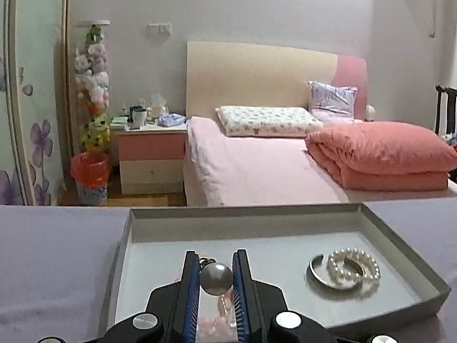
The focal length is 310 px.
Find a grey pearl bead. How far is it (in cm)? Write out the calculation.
Position in the image: (216, 277)
Opposite edges: (210, 295), (221, 263)
Apparent span = √((221 − 210)² + (295 − 263)²) = 34 px
Actual span ≈ 1.4 cm
Distance = focal length × actual span / apparent span = 310 × 1.4 / 34 = 12.8 cm
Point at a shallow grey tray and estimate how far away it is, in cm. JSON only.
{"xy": [394, 267], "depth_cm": 32.7}
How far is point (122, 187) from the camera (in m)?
2.03
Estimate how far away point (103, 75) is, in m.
1.90
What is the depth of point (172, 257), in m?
0.34
